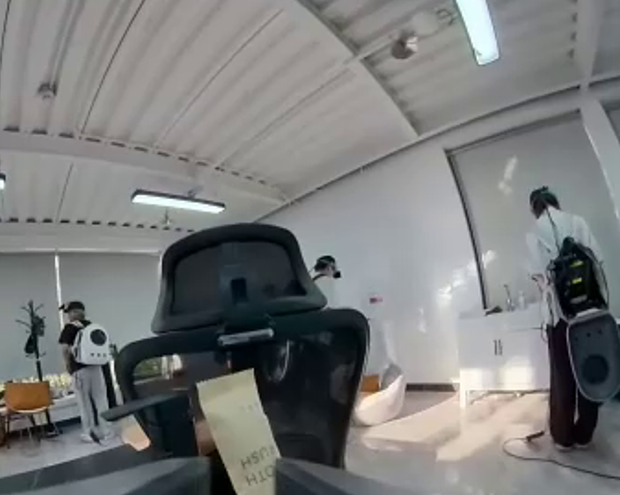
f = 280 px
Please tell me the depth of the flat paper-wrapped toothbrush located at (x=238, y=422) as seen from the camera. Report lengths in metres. 0.127 m
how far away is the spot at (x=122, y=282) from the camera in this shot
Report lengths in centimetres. 353.5 cm
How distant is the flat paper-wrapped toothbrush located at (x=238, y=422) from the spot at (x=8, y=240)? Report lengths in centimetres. 447.3 cm
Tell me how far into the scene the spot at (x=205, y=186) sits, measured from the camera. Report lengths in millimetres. 3217 mm
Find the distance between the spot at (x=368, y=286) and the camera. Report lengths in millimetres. 3362 mm
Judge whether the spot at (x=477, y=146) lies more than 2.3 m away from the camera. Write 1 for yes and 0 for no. 1
